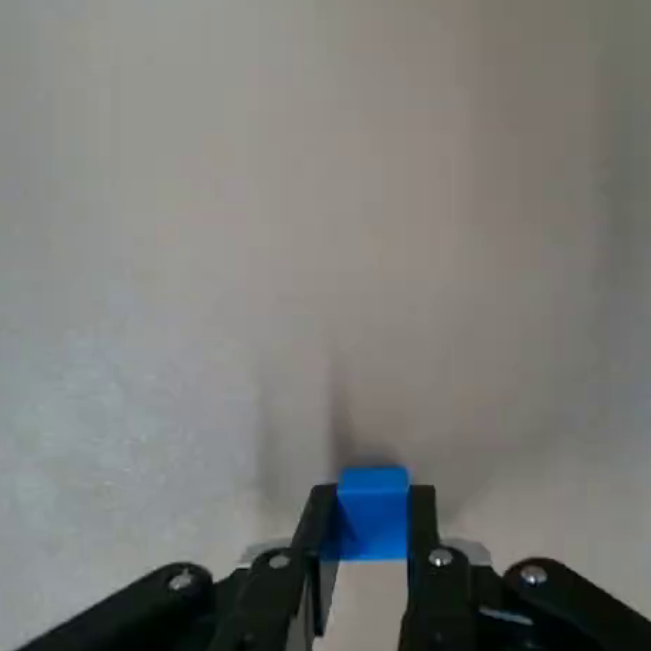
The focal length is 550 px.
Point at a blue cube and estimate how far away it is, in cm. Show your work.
Location: (373, 501)
Endpoints: (373, 467), (373, 559)
Size in pixels = 559 − 467 = 92 px
Actual size ≈ 2.4 cm
Distance = focal length × actual size / size in pixels = 550 × 2.4 / 92 = 14.3 cm
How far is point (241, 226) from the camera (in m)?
0.17
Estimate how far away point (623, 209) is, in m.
0.17
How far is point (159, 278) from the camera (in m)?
0.17
